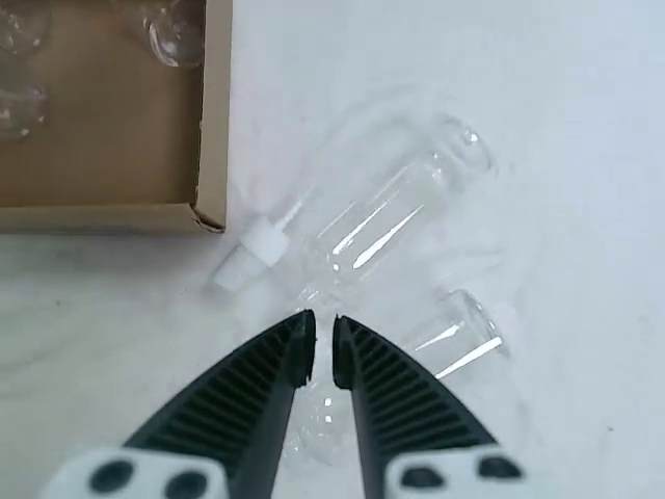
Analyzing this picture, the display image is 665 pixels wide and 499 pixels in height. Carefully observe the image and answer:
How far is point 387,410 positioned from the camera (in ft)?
0.311

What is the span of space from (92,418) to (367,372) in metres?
0.188

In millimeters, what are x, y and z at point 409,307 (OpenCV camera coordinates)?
(35, 29, 237)

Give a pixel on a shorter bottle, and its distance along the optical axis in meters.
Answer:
(457, 337), 0.237 meters

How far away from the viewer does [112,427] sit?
0.765ft

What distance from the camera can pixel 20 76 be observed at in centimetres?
25.2

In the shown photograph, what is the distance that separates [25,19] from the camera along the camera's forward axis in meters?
0.246

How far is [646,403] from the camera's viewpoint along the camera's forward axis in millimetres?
234

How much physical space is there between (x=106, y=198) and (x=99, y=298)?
52 mm

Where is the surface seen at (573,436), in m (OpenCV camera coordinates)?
(0.116, 0.093, 0.234)

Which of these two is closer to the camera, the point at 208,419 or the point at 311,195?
the point at 208,419

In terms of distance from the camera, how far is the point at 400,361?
0.112 meters

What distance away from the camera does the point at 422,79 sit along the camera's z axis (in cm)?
24.9

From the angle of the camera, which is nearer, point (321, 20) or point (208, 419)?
point (208, 419)

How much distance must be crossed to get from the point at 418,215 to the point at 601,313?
10.5 cm

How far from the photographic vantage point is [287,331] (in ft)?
0.411

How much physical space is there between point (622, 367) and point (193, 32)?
27.8 centimetres

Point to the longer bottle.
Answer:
(390,203)
